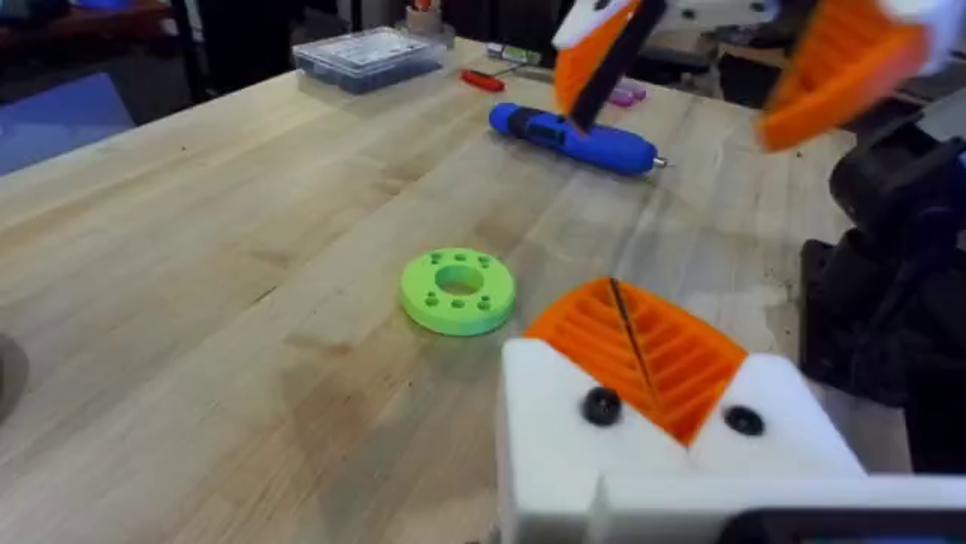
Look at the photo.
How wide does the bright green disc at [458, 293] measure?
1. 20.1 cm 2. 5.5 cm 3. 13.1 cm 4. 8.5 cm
4
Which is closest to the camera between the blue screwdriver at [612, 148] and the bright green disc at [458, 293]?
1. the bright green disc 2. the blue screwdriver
1
